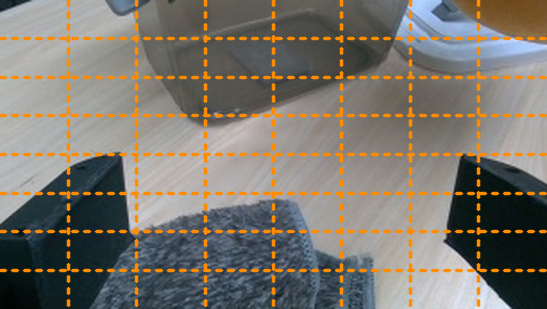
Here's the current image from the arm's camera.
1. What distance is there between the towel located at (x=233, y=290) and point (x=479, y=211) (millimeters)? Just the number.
96
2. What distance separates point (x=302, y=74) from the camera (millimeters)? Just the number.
302
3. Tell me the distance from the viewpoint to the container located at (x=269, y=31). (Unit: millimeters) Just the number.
255
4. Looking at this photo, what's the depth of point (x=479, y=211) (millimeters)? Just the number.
85
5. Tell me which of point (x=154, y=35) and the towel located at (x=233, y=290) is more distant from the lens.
point (x=154, y=35)
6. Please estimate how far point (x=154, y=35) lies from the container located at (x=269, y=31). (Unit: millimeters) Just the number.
81
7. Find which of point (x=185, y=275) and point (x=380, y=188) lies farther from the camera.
point (x=380, y=188)
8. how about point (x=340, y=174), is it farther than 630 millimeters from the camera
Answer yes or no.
no
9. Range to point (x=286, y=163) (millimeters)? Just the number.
271
